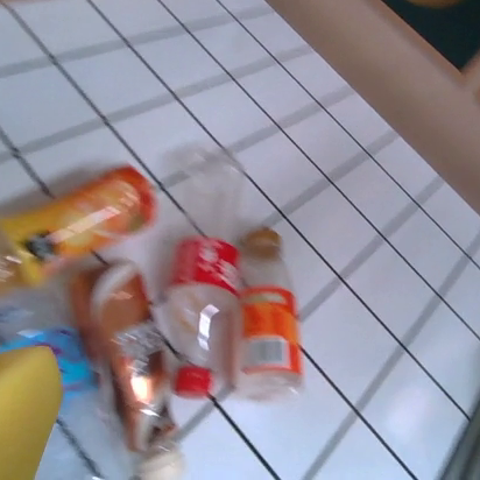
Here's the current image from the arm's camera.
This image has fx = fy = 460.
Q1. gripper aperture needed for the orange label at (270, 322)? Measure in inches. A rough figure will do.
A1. Approx. 2 inches

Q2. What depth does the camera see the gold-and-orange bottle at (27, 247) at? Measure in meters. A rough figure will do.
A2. Approx. 0.34 meters

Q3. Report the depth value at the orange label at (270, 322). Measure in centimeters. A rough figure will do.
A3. Approx. 39 centimeters

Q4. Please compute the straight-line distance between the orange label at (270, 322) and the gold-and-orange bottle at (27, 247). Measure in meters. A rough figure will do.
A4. Approx. 0.20 meters

